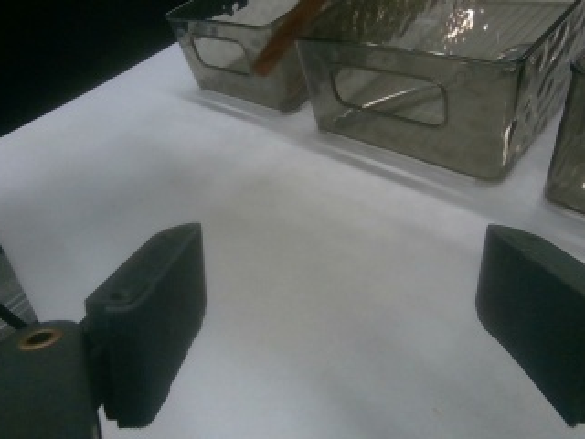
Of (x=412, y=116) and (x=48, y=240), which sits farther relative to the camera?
(x=48, y=240)

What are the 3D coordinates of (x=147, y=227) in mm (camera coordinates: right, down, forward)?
(-104, 6, 288)

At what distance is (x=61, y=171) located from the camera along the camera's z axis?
378 mm

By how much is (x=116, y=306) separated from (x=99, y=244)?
24.9cm

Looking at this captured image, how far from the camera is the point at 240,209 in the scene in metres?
0.277

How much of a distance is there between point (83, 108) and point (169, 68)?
0.363ft

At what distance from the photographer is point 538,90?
0.699 feet

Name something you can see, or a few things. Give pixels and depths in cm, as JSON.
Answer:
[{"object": "desk", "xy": [320, 238], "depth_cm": 24.0}]

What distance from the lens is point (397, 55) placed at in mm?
217

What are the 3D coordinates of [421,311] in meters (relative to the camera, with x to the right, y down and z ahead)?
(0.063, 0.045, 0.191)

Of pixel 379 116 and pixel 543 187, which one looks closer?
pixel 543 187

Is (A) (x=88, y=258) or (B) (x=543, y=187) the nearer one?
(B) (x=543, y=187)

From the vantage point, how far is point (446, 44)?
0.361 meters

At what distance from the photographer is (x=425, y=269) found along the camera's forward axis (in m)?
0.206

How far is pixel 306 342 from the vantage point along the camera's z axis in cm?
19.5

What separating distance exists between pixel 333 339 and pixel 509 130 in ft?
0.473

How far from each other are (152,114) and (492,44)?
1.086 ft

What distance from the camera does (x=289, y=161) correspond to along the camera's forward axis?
0.985 feet
